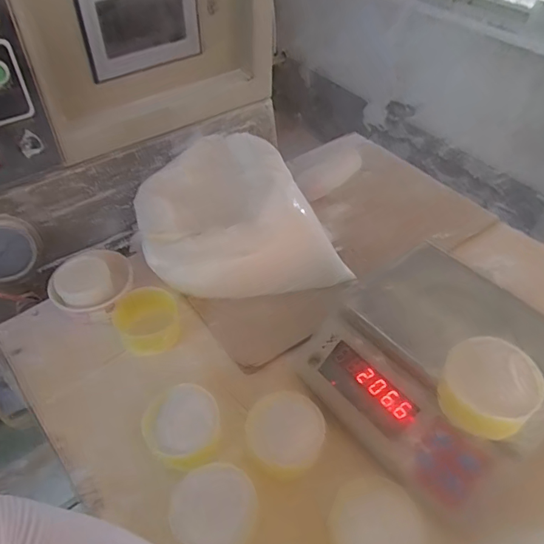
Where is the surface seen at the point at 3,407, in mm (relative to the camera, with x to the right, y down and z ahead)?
(-642, 325, 1110)

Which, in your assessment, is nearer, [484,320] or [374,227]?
[484,320]

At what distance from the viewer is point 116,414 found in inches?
23.88

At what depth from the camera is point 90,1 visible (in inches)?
20.00

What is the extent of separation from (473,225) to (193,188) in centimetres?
50.7

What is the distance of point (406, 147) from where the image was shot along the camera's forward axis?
2.28 metres

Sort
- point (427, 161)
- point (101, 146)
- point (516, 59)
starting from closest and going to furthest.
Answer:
1. point (101, 146)
2. point (516, 59)
3. point (427, 161)

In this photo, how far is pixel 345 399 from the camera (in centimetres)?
58.8

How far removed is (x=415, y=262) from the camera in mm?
623

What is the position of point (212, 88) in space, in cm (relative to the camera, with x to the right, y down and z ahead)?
(-10.3, -31.5, 79.7)

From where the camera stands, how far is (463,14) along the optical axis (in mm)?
1737

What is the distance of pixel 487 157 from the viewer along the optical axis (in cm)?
201.6

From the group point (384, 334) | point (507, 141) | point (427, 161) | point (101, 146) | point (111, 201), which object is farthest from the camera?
point (427, 161)

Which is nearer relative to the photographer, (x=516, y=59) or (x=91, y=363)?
(x=91, y=363)

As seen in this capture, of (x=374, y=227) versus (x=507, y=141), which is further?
(x=507, y=141)

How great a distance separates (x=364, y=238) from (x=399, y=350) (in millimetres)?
313

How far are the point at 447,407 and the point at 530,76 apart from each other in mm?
1623

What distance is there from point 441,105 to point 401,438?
185.9 centimetres

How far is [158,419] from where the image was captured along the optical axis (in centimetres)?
54.6

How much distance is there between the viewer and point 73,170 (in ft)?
2.32

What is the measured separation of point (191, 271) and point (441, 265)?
34.3 centimetres

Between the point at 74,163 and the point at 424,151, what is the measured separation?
6.278 feet

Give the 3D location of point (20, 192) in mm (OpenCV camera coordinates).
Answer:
(-367, -116, 677)
